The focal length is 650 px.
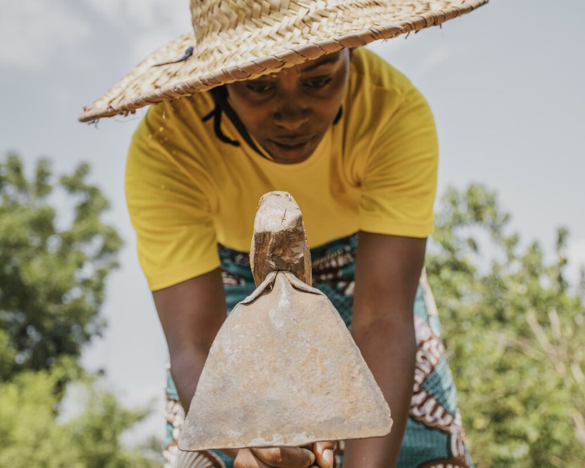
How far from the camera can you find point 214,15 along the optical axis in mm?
1680

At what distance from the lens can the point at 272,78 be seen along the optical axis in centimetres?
164

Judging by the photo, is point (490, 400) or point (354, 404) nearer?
point (354, 404)

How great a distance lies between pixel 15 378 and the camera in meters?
15.8

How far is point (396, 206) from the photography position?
6.28ft

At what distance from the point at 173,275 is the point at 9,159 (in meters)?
19.3

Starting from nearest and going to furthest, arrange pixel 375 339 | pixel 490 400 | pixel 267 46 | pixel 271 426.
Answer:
1. pixel 271 426
2. pixel 267 46
3. pixel 375 339
4. pixel 490 400

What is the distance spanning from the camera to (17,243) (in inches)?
698

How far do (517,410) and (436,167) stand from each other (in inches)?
193

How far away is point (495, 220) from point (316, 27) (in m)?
6.57

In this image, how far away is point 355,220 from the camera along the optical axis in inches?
90.9

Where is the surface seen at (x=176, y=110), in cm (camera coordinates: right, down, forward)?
(-37, -40, 209)

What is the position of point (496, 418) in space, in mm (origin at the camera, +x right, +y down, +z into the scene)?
(2144, 1931, 6812)

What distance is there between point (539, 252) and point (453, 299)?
1090 mm

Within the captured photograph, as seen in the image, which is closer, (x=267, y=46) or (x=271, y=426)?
(x=271, y=426)

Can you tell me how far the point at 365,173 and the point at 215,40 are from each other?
675 millimetres

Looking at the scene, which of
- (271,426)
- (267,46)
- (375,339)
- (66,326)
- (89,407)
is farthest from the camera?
(66,326)

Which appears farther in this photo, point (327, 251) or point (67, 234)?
point (67, 234)

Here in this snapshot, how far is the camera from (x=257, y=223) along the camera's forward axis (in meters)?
1.23

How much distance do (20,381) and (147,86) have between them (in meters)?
15.8

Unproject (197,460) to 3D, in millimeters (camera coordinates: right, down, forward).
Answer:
(-314, 748, 2141)

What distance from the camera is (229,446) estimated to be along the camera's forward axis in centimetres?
110

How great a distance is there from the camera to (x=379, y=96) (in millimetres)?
2051
